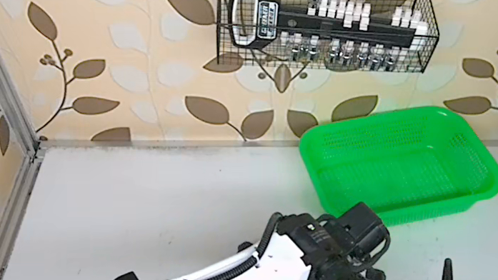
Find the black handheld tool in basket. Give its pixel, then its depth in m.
(256, 18), 0.867 m
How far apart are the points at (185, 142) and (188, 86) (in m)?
0.157
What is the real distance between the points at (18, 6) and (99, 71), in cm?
19.3
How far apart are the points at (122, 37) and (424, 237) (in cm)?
72.7
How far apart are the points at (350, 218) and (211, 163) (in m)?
0.591
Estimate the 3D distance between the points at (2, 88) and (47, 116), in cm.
11.8
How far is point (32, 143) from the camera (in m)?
1.249
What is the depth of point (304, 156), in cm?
109.2
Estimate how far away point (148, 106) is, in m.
1.185
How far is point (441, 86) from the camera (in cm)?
114.4
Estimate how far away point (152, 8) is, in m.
1.001
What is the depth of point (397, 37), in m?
0.841
